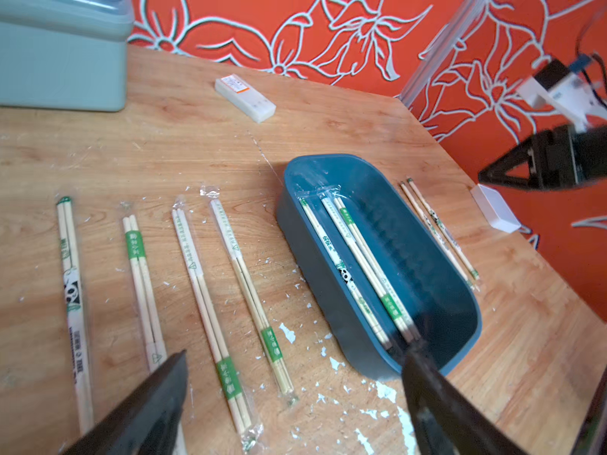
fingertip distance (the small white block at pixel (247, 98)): 411 mm
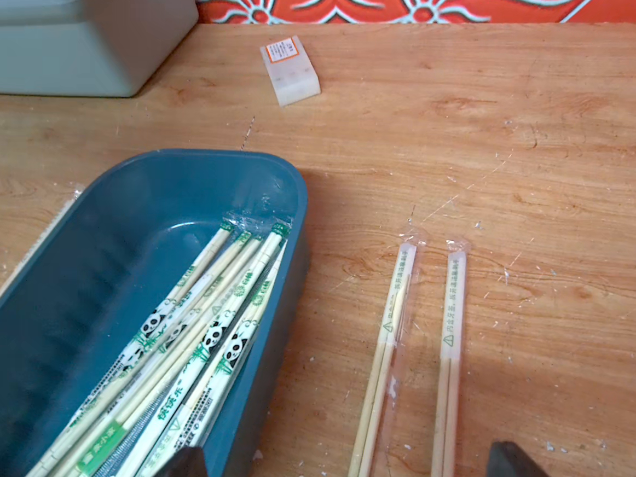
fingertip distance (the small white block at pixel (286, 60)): 419 mm
